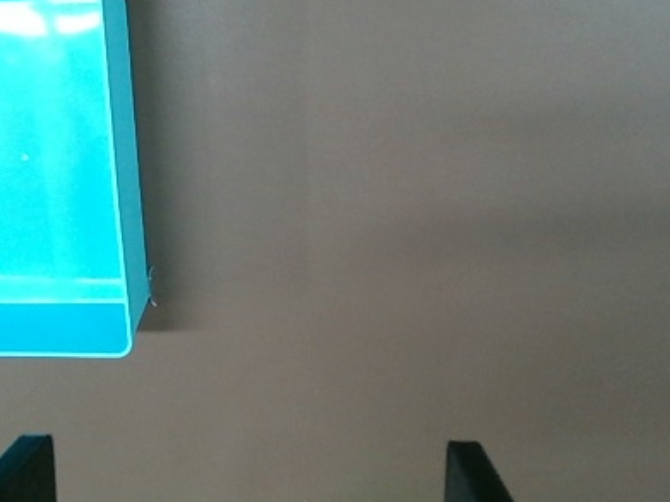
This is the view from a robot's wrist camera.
**Give the depth of point (21, 161) relative to the camera. Report lengths in cm.**
Point (21, 161) is at a depth of 62.0 cm.

**Give the depth of point (592, 408) relative to the camera. Report lengths in cm.**
Point (592, 408) is at a depth of 71.3 cm.

**Give the depth of point (278, 41) relative to the camera. Report lengths in cm.**
Point (278, 41) is at a depth of 59.3 cm.

**Give the depth of point (26, 187) relative to the camera. Report lengths in cm.**
Point (26, 187) is at a depth of 62.8 cm.

**Give the depth of point (132, 209) relative to the camera. Report lengths in cm.**
Point (132, 209) is at a depth of 60.1 cm.

**Give the depth of point (293, 370) relative to the camera. Report lengths in cm.**
Point (293, 370) is at a depth of 69.1 cm.

**Would you say point (323, 290) lies more than 100 cm from where the camera is?**
no

